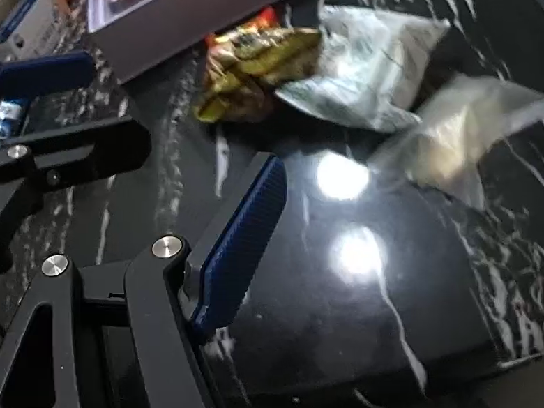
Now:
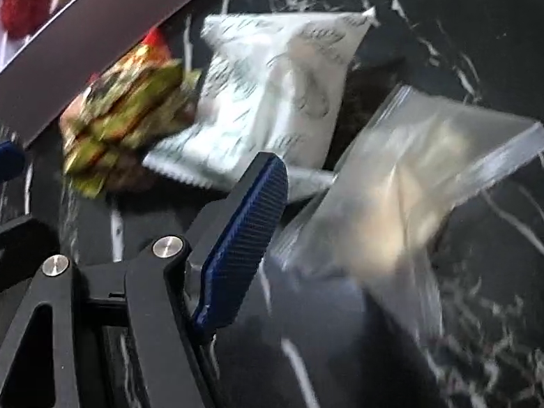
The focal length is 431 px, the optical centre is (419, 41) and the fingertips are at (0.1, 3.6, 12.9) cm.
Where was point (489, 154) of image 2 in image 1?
[515, 111]
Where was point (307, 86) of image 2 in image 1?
[407, 60]
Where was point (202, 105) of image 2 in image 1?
[321, 65]
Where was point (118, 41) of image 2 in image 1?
[218, 15]
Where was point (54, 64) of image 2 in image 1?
[158, 23]
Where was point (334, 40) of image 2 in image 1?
[424, 35]
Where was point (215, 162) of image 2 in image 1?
[338, 98]
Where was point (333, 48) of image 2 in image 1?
[423, 40]
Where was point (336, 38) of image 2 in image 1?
[426, 34]
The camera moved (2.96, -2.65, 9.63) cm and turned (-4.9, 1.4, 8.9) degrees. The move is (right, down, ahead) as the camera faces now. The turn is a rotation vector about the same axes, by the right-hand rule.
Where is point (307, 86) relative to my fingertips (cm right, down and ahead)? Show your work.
Match in image 1: (407, 60)
Lens distortion: small
Without the rotation = (407, 60) rotated by (4.9, -1.4, -8.9) degrees = (397, 26)
Parallax in x = 397 - 307 = 90 px
Pixels from centre = 397 - 419 = -22 px
Depth = (focal length × move right - pixels from centre × move ahead) / parallax = (431 × 2.96 - (-22) × 9.63) / 90 = (1275.76 - (-211.86)) / 90 = 1487.62 / 90 = 16.5 cm
Right of the camera = (x - centre x) × depth / focal length = (307 - 419) × 16.5 / 431 = -4.3 cm
Down from the camera = (y - centre y) × depth / focal length = (86 - 41) × 16.5 / 431 = 1.7 cm
From the fingertips = (right, down, depth) - fingertips = (-4.3, 1.7, 16.5) - (0.1, 3.6, 12.9) = (-4.4, -1.9, 3.6) cm
Would closing now pinch that exact spot? no
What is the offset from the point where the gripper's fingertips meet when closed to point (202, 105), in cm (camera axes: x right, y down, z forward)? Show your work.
Match in image 1: (321, 65)
Lens distortion: too large to triangulate
Depth ≈ 17.2 cm
Right of the camera ≈ -9.6 cm
Down from the camera ≈ 2.9 cm
From the fingertips = (right, down, depth) - fingertips = (-9.6, 2.9, 17.2) - (0.1, 3.6, 12.9) = (-9.7, -0.7, 4.3) cm
Would closing now pinch that exact spot? no
